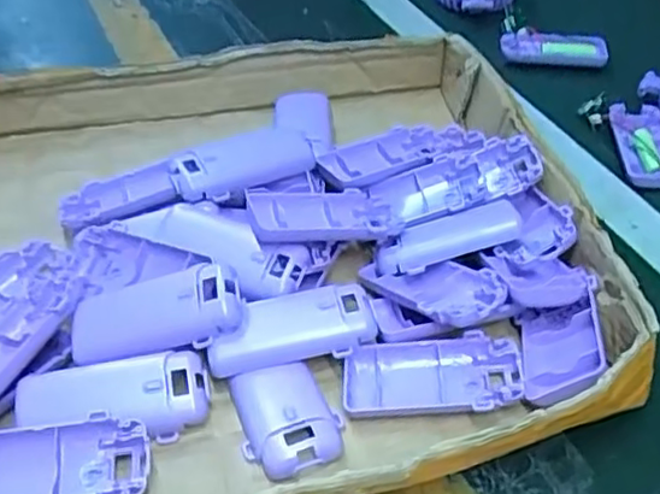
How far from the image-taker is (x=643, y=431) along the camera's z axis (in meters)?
0.396

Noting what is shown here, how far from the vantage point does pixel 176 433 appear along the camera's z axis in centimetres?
38.9

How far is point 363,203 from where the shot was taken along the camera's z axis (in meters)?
0.489

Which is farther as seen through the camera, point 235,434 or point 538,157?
point 538,157

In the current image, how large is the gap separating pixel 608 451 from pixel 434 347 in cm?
10.8

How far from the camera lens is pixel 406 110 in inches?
25.10

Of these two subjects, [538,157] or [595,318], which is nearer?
[595,318]

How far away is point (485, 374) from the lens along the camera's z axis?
15.80 inches

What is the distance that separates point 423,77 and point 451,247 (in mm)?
224

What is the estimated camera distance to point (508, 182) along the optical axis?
1.623ft

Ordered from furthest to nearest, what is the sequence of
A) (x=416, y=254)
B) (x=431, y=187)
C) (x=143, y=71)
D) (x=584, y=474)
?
(x=143, y=71) → (x=431, y=187) → (x=416, y=254) → (x=584, y=474)

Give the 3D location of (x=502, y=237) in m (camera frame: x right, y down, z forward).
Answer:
(0.106, -0.006, 0.448)

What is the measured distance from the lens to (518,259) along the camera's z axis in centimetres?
44.3

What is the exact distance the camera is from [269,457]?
0.367 metres

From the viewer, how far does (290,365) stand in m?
0.404

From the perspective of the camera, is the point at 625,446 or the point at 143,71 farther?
the point at 143,71

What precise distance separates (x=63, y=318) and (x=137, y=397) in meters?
0.067

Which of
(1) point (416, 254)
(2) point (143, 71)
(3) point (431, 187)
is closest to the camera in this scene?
(1) point (416, 254)

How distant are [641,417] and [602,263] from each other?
0.289ft

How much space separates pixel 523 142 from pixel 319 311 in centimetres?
19.3

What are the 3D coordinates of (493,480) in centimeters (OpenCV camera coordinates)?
(8.3, 11.9, 37.3)

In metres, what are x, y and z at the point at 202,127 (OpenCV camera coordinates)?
(-0.101, -0.096, 0.601)

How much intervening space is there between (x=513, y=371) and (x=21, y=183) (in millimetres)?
383
